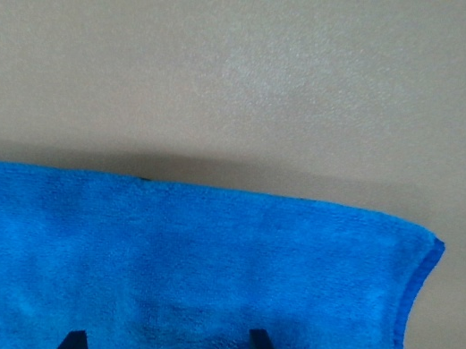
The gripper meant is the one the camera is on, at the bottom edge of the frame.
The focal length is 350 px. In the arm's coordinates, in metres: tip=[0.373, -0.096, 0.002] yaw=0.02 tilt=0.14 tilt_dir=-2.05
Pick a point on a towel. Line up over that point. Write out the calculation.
Towel: at (22, 255)
Spot straight below the gripper: (169, 333)
Error right in the picture ≈ -0.070 m
Error up in the picture ≈ 0.040 m
Picture right, in the arm's axes = (cos(yaw), sin(yaw)) = (cos(0.02), sin(0.02)) = (1.000, 0.020)
Picture up, in the arm's axes = (-sin(yaw), cos(yaw)) = (-0.020, 1.000)
Move = error right × picture right + error up × picture up = -0.070 × (1.000, 0.020) + 0.040 × (-0.020, 1.000) = (-0.071, 0.039) m
Goal = tip + move = (0.373, -0.096) + (-0.071, 0.039) = (0.302, -0.057) m
Distance to move = √((-0.071)² + 0.039²) = 0.081 m
Already lined up (within 0.02 m)? 0.081 ≥ 0.02, so no
